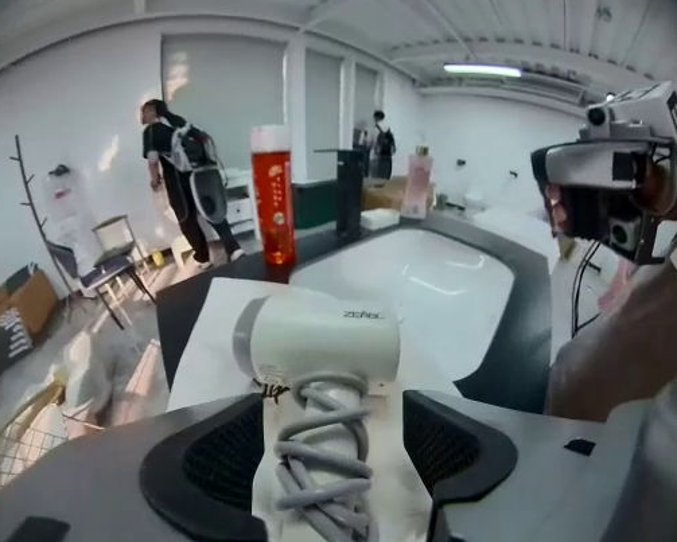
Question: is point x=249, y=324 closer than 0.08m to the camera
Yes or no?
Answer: no

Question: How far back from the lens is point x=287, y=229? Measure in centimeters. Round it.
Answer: I'd say 33cm.

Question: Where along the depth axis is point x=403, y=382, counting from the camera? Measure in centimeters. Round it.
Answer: It's about 16cm away.

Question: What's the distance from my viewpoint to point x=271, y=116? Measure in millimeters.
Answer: It's roughly 2444mm from the lens.

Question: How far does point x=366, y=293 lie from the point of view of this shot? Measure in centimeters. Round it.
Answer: Point x=366, y=293 sits about 30cm away.

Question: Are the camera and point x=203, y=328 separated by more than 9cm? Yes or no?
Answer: yes

